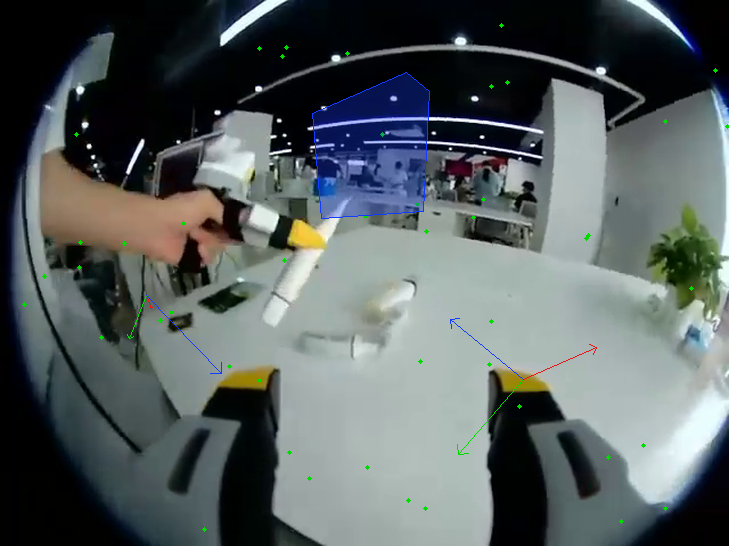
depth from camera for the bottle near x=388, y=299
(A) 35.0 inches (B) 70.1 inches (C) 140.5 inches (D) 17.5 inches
(D) 17.5 inches
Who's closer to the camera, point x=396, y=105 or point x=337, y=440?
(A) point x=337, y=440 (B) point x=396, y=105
(A) point x=337, y=440
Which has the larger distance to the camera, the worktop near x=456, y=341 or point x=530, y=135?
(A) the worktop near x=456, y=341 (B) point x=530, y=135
(B) point x=530, y=135
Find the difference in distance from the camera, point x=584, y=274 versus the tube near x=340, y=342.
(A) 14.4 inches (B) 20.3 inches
(A) 14.4 inches
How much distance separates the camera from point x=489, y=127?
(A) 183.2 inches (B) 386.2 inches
(A) 183.2 inches
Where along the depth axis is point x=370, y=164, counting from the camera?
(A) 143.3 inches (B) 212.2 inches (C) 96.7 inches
(B) 212.2 inches
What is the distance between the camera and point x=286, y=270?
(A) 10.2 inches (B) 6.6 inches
(A) 10.2 inches
